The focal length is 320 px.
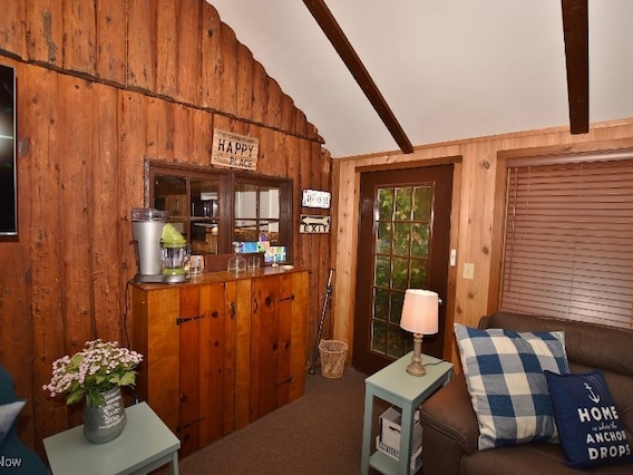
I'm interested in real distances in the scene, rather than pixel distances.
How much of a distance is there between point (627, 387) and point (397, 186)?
2.02m

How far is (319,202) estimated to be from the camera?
10.6 ft

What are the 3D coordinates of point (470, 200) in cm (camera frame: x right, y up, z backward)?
(120, 29, -250)

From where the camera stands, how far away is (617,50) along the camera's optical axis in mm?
1644

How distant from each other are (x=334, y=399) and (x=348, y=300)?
0.97m

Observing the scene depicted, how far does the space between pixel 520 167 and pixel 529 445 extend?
5.70ft

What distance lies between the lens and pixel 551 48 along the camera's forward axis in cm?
173

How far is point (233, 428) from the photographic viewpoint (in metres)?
2.28

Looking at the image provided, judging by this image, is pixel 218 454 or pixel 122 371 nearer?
pixel 122 371

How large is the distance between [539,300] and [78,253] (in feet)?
9.83

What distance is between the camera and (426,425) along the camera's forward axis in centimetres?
161

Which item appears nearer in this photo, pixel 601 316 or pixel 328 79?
pixel 601 316

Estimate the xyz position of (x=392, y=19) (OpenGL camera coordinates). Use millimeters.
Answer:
(448, 1282, -1894)

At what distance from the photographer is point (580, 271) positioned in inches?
82.2

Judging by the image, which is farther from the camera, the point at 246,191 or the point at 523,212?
the point at 246,191

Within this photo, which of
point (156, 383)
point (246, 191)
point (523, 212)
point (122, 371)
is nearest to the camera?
point (122, 371)

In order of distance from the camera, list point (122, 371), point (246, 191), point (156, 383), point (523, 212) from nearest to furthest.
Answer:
point (122, 371) < point (156, 383) < point (523, 212) < point (246, 191)

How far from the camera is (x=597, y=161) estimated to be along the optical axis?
2.01 metres

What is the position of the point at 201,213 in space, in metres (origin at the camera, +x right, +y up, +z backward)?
(-0.89, 0.18, -2.49)

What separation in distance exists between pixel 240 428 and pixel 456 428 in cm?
152

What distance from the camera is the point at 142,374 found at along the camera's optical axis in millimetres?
1900

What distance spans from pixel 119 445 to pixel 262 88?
2.56 metres

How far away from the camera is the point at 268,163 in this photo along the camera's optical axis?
9.23 ft
